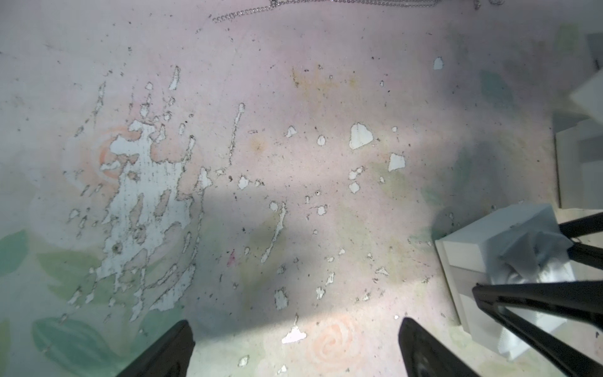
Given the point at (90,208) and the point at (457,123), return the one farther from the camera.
the point at (457,123)
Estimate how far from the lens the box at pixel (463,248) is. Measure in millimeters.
roughly 139 millimetres
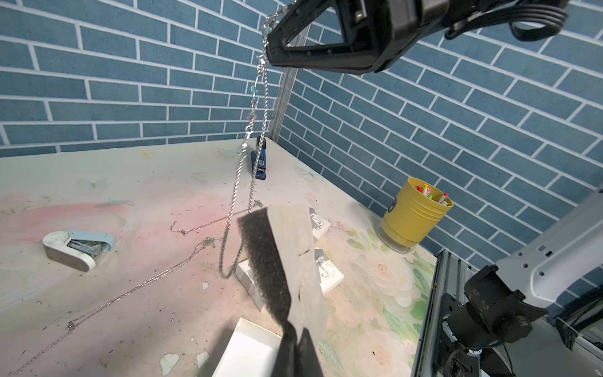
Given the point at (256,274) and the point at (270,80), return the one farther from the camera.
the point at (270,80)
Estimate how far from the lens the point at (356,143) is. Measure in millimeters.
roughly 763 millimetres
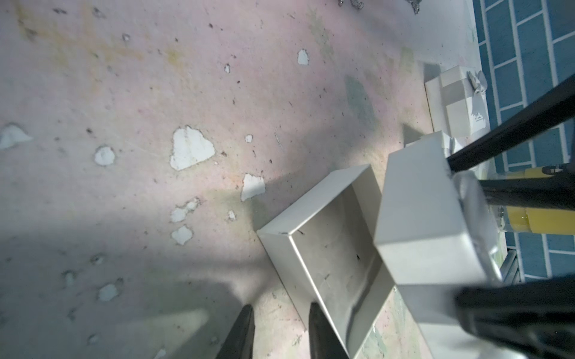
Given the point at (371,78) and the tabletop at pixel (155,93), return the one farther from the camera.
the point at (371,78)
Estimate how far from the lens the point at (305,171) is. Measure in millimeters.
roughly 129 millimetres
